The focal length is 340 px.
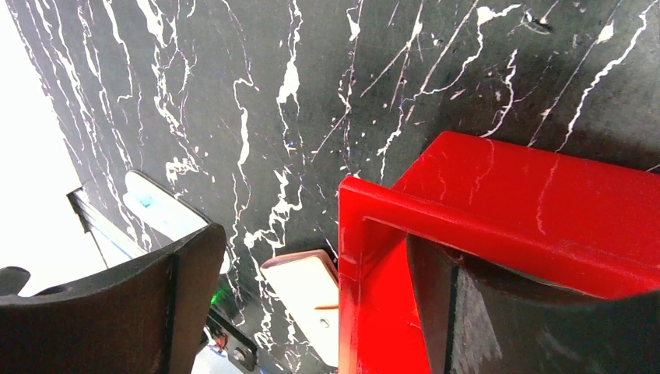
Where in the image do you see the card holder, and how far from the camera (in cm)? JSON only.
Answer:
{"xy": [311, 300], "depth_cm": 25.8}

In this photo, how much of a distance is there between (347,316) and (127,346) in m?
0.082

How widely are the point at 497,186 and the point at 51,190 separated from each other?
649 mm

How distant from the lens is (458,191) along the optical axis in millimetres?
111

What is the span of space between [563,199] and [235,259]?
29.7cm

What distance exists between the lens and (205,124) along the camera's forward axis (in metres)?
0.259

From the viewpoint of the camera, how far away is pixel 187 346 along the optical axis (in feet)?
0.362

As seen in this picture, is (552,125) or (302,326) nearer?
(552,125)

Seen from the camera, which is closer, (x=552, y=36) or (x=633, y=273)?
(x=633, y=273)

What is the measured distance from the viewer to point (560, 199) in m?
0.106

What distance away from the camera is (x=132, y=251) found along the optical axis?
21.02 inches

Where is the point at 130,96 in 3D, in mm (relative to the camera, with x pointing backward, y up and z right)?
(-304, 86, -182)

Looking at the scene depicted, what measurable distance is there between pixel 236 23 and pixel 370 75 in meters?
0.090

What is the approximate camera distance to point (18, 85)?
0.422 metres

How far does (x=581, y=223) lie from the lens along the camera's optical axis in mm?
95

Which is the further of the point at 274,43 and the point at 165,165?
the point at 165,165

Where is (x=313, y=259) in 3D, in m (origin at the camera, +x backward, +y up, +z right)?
(-0.238, -0.048, -0.012)

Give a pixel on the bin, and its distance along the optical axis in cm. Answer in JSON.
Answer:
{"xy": [506, 195], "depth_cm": 10.9}

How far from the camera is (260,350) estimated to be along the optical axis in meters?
0.432
